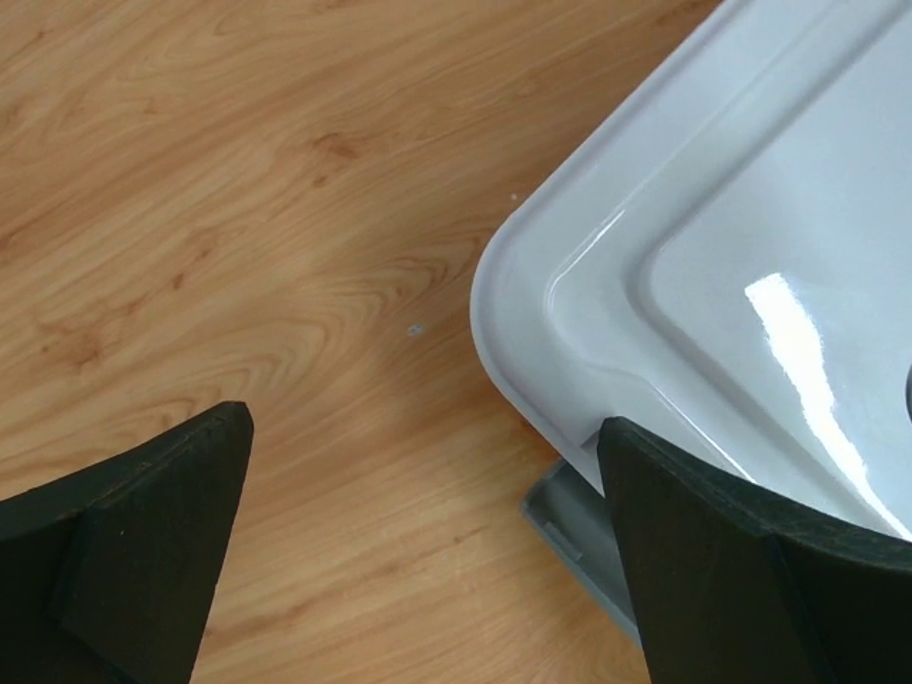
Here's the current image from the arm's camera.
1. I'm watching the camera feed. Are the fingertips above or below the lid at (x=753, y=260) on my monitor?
below
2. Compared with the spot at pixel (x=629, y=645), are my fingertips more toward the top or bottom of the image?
top
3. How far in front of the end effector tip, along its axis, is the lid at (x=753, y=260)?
about 3.2 cm
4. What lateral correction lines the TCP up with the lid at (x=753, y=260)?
right by 8.0 cm
